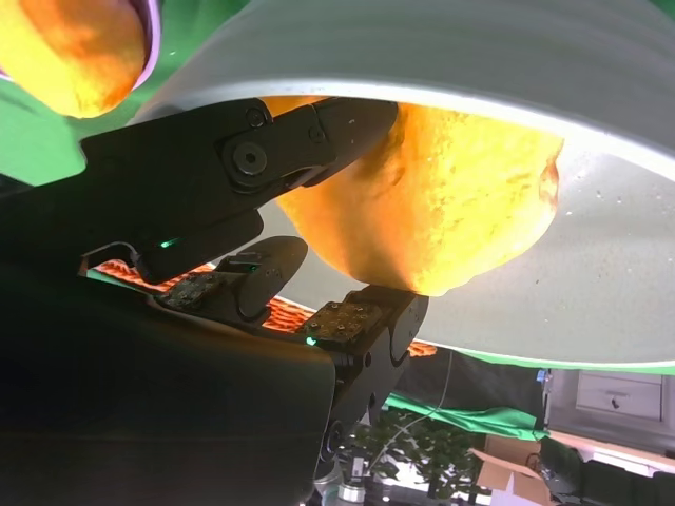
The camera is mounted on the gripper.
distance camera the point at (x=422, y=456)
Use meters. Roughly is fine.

3.86

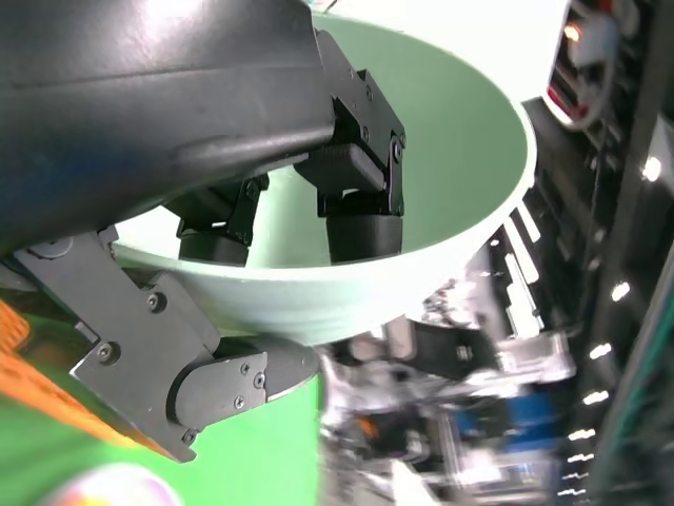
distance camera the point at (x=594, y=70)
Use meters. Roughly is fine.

3.57

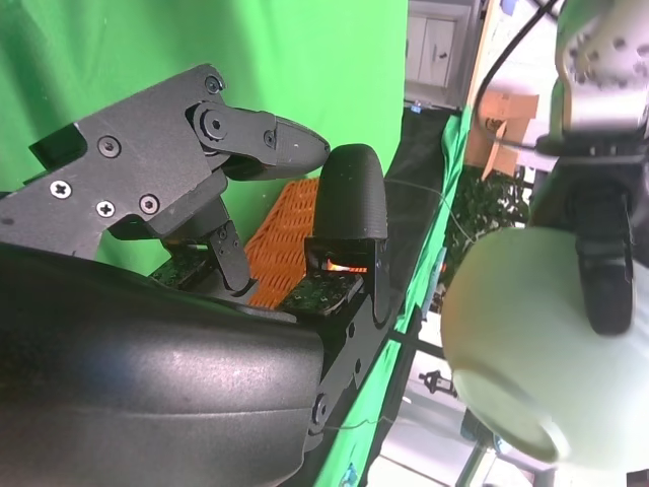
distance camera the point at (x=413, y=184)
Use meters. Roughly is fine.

1.12

